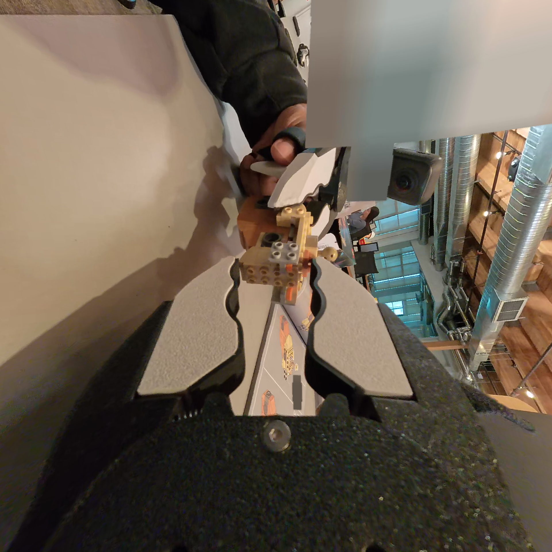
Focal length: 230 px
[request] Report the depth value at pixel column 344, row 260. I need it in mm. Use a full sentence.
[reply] The photo places pixel column 344, row 260 at a depth of 536 mm.
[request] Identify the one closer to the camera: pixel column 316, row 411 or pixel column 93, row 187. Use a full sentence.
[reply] Comparing pixel column 316, row 411 with pixel column 93, row 187, the nearer to the camera is pixel column 93, row 187.
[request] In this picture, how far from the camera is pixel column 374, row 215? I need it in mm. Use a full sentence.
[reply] Pixel column 374, row 215 has a depth from the camera of 3772 mm.
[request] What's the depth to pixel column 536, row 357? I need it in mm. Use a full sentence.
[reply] The range from the camera to pixel column 536, row 357 is 4111 mm.
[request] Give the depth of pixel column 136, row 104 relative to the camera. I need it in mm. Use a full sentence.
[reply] From where the picture was taken, pixel column 136, row 104 is about 156 mm away.
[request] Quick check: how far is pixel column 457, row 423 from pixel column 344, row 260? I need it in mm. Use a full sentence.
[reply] Pixel column 457, row 423 and pixel column 344, row 260 are 499 mm apart.
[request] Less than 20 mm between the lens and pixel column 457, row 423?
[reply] Nope
